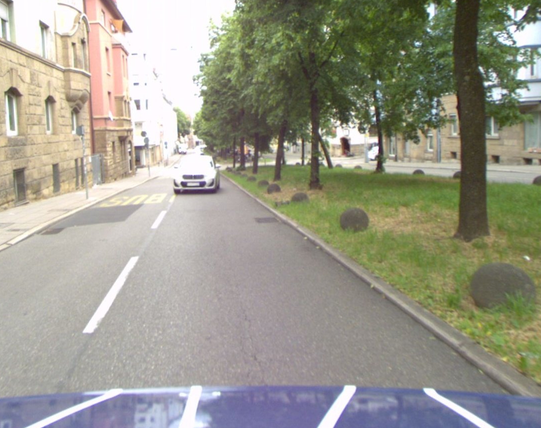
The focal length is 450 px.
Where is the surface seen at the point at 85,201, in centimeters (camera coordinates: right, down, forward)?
(-756, -49, 1746)

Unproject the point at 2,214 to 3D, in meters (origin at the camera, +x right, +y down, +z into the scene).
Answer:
(-8.55, 0.07, 13.32)

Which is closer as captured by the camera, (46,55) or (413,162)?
(46,55)

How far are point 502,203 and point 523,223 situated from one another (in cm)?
267

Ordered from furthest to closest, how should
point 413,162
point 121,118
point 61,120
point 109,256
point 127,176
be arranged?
point 413,162 > point 127,176 > point 121,118 > point 61,120 > point 109,256

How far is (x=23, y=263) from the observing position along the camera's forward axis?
7.78 metres

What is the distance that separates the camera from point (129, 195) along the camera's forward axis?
819 inches

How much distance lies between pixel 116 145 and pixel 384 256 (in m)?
30.2

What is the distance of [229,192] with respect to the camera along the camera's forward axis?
802 inches

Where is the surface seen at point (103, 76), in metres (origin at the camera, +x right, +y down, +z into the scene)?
(-11.63, -9.41, 29.05)

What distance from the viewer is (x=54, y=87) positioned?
60.1ft

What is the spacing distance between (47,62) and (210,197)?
895 cm

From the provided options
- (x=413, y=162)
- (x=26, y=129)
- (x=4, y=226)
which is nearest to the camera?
(x=4, y=226)

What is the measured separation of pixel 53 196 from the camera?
1831 centimetres

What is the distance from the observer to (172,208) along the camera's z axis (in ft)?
47.1

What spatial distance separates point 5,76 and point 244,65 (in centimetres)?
847

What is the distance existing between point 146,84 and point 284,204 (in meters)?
48.8

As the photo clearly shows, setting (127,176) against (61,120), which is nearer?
(61,120)

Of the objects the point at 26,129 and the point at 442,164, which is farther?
the point at 442,164

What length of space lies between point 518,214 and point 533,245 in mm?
2156

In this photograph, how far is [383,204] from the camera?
10822 millimetres

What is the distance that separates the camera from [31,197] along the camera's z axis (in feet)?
52.0

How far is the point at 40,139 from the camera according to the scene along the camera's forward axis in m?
16.8
